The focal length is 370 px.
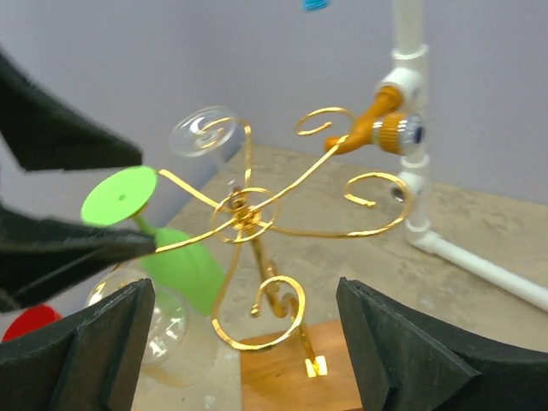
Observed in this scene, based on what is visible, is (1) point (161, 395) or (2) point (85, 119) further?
(1) point (161, 395)

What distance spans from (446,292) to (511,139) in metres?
0.247

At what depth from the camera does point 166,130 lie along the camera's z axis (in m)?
0.773

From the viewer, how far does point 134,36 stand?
0.666 metres

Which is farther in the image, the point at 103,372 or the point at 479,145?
the point at 479,145

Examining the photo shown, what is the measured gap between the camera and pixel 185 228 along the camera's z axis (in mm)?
782

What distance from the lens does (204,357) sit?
315mm

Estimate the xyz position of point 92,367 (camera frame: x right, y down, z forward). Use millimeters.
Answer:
(-50, 45, 98)

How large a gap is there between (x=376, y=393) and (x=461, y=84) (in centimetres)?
55.8

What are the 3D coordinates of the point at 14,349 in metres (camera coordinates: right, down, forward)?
(-0.059, 0.033, 0.079)

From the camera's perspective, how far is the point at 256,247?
1.040 feet

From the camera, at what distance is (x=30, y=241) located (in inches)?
6.01

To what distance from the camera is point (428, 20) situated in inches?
20.77

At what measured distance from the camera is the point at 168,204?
81.5cm

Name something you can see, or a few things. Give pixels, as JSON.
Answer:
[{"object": "green glass", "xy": [181, 266]}]

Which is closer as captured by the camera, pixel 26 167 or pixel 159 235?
pixel 26 167

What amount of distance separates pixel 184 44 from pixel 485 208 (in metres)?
0.641

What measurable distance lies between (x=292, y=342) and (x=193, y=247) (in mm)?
236
